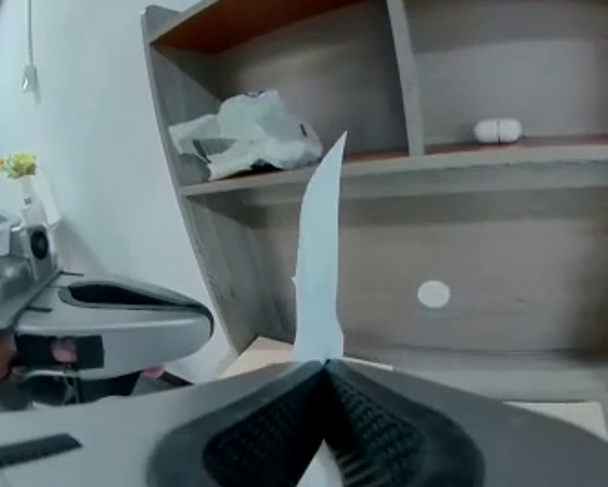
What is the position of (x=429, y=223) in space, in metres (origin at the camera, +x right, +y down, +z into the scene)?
(0.173, -0.027, 0.354)

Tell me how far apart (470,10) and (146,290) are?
0.414 m

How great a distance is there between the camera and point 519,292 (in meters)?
0.331

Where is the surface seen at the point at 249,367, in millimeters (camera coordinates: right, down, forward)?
(-86, 191, 407)

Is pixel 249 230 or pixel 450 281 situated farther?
pixel 249 230

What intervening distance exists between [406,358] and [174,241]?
1.864 ft

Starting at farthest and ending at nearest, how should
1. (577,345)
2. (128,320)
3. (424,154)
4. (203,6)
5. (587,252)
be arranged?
1. (577,345)
2. (587,252)
3. (203,6)
4. (424,154)
5. (128,320)

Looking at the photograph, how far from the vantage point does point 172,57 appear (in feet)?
1.055

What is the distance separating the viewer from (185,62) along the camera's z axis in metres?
0.342

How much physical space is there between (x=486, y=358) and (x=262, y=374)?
441mm

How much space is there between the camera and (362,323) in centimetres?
47.9

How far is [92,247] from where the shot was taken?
91.2cm

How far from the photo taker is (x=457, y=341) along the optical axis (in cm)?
40.8

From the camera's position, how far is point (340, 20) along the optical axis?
0.292m

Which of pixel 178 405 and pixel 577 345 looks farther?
pixel 577 345

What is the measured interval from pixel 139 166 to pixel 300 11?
1.679 feet

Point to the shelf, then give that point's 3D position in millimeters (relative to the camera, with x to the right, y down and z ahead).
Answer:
(554,155), at (194, -68, 160)

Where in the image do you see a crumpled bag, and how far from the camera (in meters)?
(245, 137), 0.284 meters

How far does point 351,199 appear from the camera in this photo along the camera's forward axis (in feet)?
1.283
